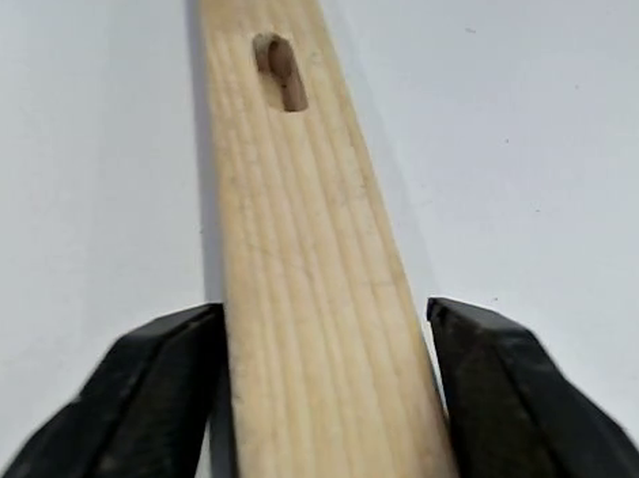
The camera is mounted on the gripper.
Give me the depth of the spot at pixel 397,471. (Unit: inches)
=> 2.8 inches
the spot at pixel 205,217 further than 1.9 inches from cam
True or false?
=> true
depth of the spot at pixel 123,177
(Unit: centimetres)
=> 12.4 centimetres
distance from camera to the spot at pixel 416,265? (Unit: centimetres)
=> 12.0 centimetres
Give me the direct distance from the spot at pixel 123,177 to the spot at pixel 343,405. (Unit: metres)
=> 0.092 metres
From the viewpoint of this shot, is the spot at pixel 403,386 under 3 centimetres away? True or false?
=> false
